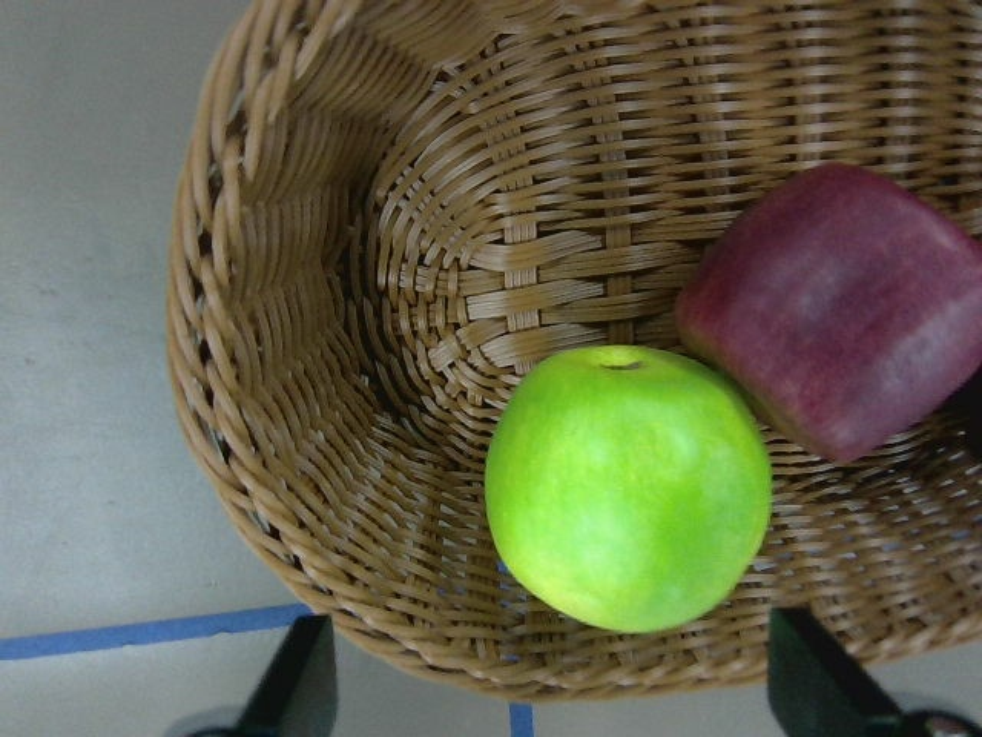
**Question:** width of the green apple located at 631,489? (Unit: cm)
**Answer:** 7.8 cm, roughly.

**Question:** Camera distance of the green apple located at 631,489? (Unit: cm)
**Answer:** It's about 17.9 cm away.

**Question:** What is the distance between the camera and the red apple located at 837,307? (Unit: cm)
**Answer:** Its depth is about 17.7 cm.

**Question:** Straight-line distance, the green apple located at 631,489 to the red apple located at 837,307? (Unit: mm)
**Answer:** 68 mm or so.

